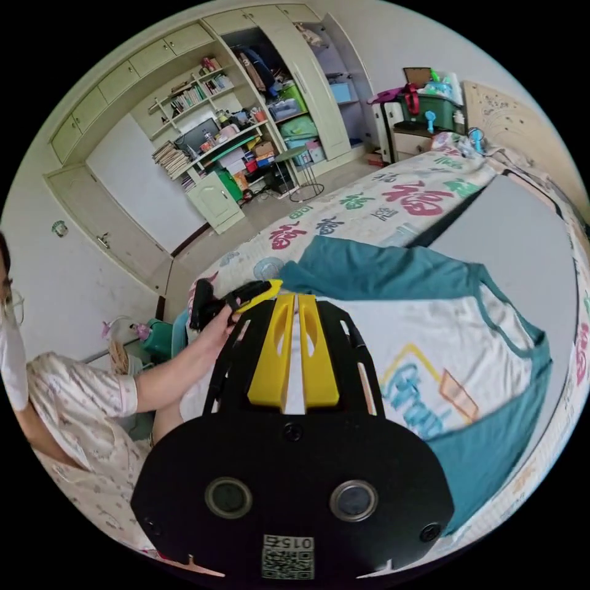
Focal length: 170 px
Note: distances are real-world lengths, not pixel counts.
distance from the spot at (x=418, y=362) to the spot at (x=195, y=198) is roughly 95.0 inches
From the viewpoint of this photo, the spot at (x=385, y=239) is 14.0 inches away.
A string stretched from the spot at (x=370, y=217) to the spot at (x=385, y=239) would measure 4.5 inches.
The straight-line distance between the spot at (x=436, y=353) and the spot at (x=214, y=227) is 98.9 inches.
Between the spot at (x=195, y=198) and the spot at (x=420, y=372), the one that comes first in depth is the spot at (x=420, y=372).
The spot at (x=436, y=353) is at a depth of 7.3 inches.
